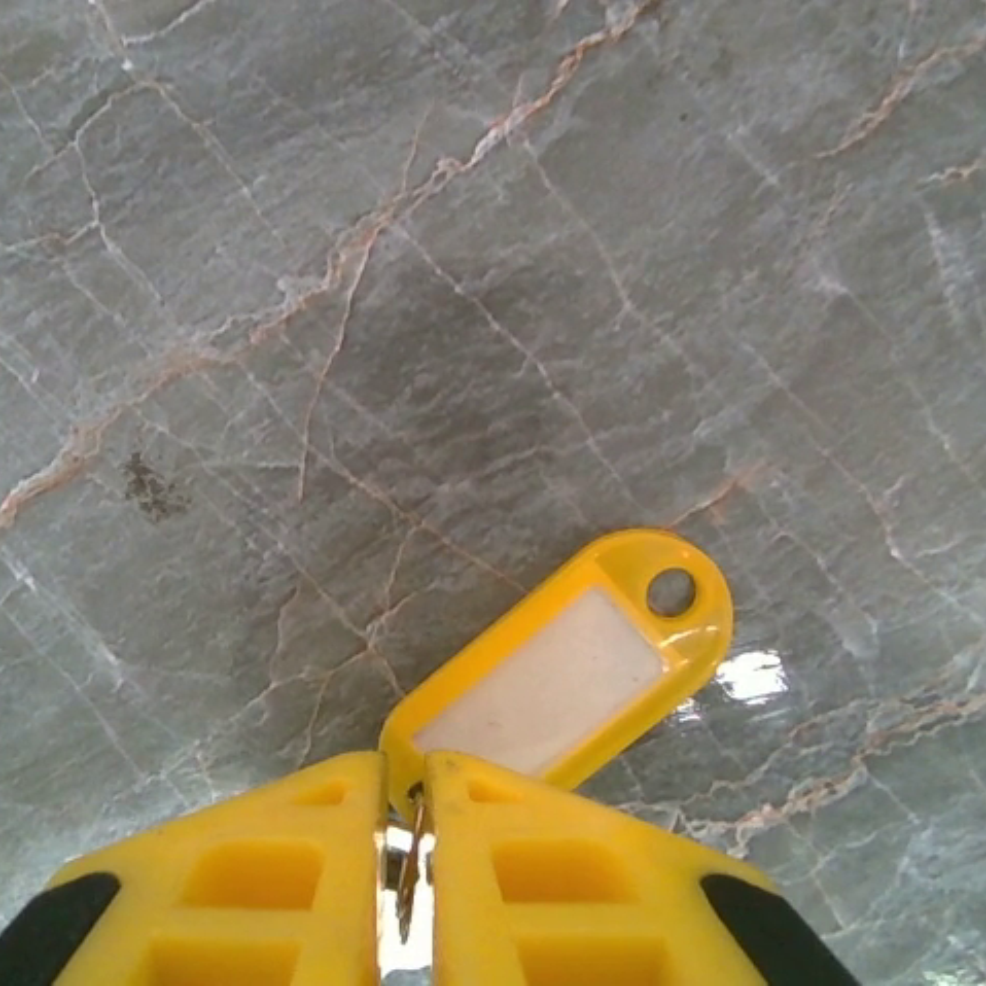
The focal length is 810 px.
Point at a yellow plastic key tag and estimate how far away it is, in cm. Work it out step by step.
Pixel: (591, 661)
Edge pixels: (500, 620), (612, 755)
Size in pixels = √((612 - 500)² + (755 - 620)²) = 175 px
Real size ≈ 2.2 cm
Depth = focal length · real size / size in pixels = 810 · 2.2 / 175 = 10.2 cm
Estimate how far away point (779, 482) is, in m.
0.09
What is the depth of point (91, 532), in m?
0.10
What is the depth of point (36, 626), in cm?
10.1
